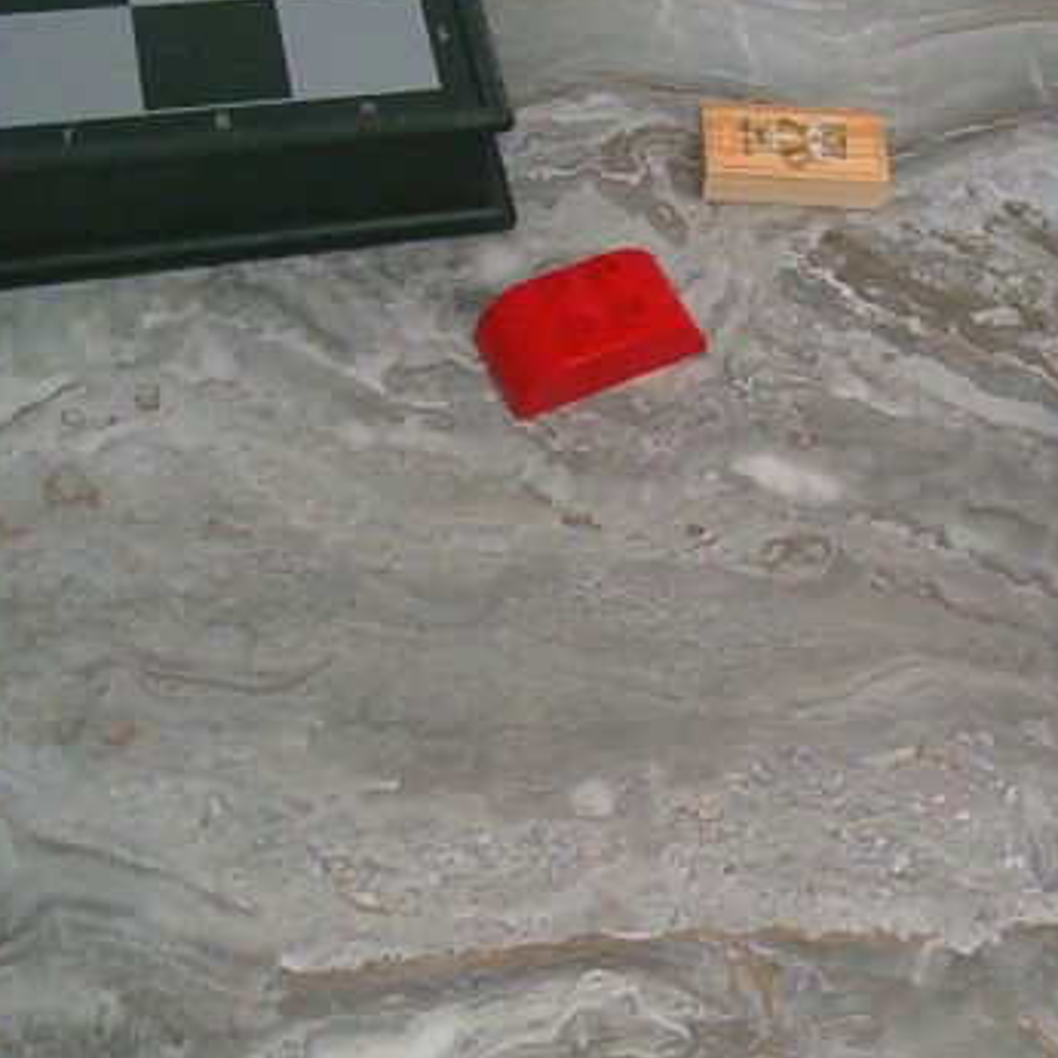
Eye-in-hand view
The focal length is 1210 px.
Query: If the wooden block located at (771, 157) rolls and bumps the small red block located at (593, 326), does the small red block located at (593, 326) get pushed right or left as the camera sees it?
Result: Left
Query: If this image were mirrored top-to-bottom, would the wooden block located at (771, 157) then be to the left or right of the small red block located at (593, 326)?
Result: Right
